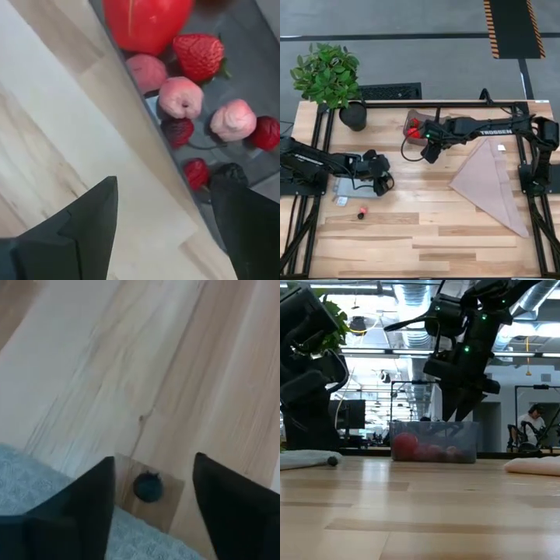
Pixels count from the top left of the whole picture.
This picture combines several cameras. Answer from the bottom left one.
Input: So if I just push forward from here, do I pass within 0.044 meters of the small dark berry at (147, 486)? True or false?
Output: true
